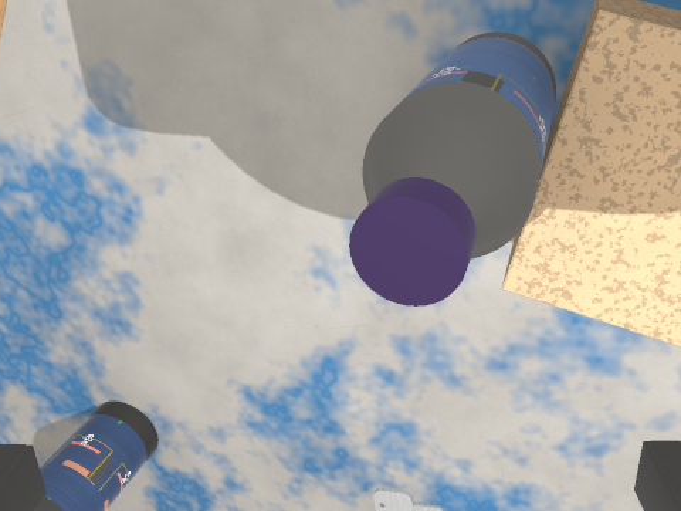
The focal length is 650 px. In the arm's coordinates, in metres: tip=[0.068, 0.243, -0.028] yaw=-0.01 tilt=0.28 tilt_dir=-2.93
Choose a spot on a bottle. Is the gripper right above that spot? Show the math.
Bottle: pixel (454, 169)
Spot straight below the gripper: (431, 265)
Gap right in the picture ≈ 0.001 m
Gap up in the picture ≈ 0.016 m
Picture right, in the arm's axes = (cos(yaw), sin(yaw)) = (cos(-0.01), sin(-0.01)) = (1.000, -0.010)
Picture up, in the arm's axes = (-sin(yaw), cos(yaw)) = (0.010, 1.000)
Move = gap right × picture right + gap up × picture up = 0.001 × (1.000, -0.010) + 0.016 × (0.010, 1.000) = (0.001, 0.016) m
Target = tip + move = (0.068, 0.243) + (0.001, 0.016) = (0.069, 0.259) m
Distance to move = √(0.001² + 0.016²) = 0.016 m
Lined up (within 0.02 m)? 0.016 < 0.02, so yes
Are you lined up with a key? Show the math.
Key: pixel (399, 501)
Spot straight below the gripper: (431, 265)
Gap right in the picture ≈ -0.051 m
Gap up in the picture ≈ -0.271 m
Picture right, in the arm's axes = (cos(yaw), sin(yaw)) = (cos(-0.01), sin(-0.01)) = (1.000, -0.010)
Picture up, in the arm's axes = (-sin(yaw), cos(yaw)) = (0.010, 1.000)
Move = gap right × picture right + gap up × picture up = -0.051 × (1.000, -0.010) + (-0.271) × (0.010, 1.000) = (-0.054, -0.270) m
Target = tip + move = (0.068, 0.243) + (-0.054, -0.270) = (0.014, -0.027) m
Distance to move = √((-0.054)² + (-0.270)²) = 0.275 m
Lined up (within 0.02 m)? 0.275 ≥ 0.02, so no
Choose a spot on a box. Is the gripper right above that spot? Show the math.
Box: pixel (664, 165)
Spot straight below the gripper: (431, 265)
Gap right in the picture ≈ 0.062 m
Gap up in the picture ≈ -0.004 m
Picture right, in the arm's axes = (cos(yaw), sin(yaw)) = (cos(-0.01), sin(-0.01)) = (1.000, -0.010)
Picture up, in the arm's axes = (-sin(yaw), cos(yaw)) = (0.010, 1.000)
Move = gap right × picture right + gap up × picture up = 0.062 × (1.000, -0.010) + (-0.004) × (0.010, 1.000) = (0.062, -0.005) m
Target = tip + move = (0.068, 0.243) + (0.062, -0.005) = (0.130, 0.238) m
Distance to move = √(0.062² + (-0.005)²) = 0.062 m
Lined up (within 0.02 m)? 0.062 ≥ 0.02, so no
